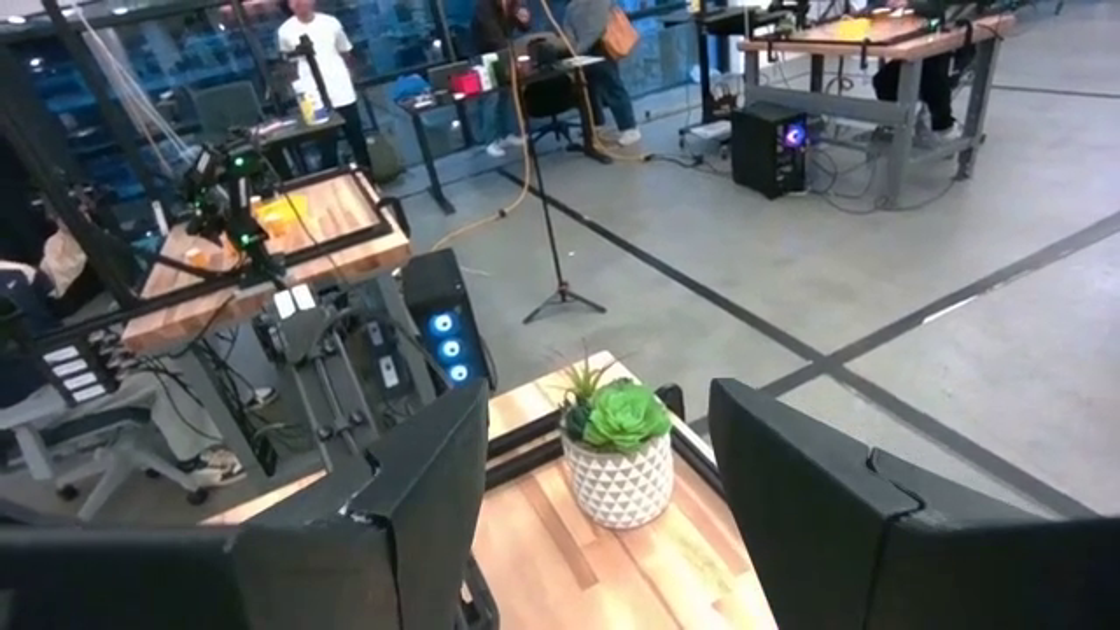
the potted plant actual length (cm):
18
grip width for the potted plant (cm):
12
